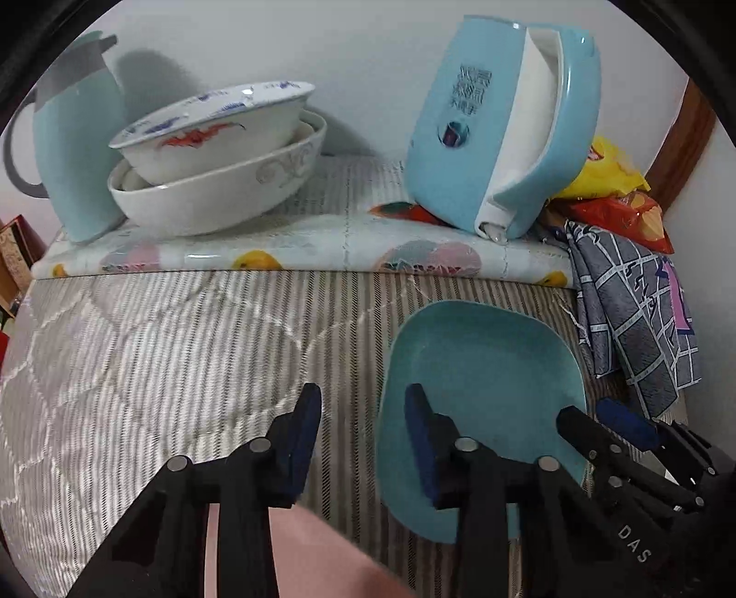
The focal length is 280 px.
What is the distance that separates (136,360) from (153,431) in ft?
0.18

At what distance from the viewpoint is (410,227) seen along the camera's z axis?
0.675 ft

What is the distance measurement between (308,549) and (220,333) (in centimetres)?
14.1

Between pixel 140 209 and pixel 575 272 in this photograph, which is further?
pixel 575 272

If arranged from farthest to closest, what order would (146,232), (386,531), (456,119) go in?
1. (146,232)
2. (456,119)
3. (386,531)

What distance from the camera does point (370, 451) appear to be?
14.8cm

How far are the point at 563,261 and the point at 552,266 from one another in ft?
0.06

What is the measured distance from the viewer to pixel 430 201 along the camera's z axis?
0.23 meters

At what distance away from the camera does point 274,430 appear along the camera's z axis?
86mm

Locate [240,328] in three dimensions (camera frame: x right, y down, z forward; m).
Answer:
(-0.082, 0.006, 0.175)

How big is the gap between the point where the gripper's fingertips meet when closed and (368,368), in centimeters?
4.2

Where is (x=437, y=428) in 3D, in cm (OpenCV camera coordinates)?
(2.4, 3.6, 8.6)

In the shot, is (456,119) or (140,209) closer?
(140,209)

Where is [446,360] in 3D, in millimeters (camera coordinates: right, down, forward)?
(52, 26, 172)

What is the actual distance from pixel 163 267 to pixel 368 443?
0.20 metres

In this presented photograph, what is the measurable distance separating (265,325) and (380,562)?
16.4 centimetres

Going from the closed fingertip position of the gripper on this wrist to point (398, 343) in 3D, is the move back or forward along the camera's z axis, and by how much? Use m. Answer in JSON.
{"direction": "forward", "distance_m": 0.023}

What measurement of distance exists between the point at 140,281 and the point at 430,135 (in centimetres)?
27.3

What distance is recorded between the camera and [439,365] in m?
0.17

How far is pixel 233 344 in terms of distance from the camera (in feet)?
0.56

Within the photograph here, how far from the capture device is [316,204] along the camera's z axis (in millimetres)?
243

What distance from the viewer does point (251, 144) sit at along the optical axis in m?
0.15

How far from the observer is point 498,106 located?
0.14 m

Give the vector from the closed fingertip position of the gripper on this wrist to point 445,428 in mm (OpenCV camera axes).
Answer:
(27, 1, -45)

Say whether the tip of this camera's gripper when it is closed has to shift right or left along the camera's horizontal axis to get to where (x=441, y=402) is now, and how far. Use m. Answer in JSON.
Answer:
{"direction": "right", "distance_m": 0.047}

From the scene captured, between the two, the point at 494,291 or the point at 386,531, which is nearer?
the point at 386,531

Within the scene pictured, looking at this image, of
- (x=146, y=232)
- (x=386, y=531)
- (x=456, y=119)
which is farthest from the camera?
(x=146, y=232)
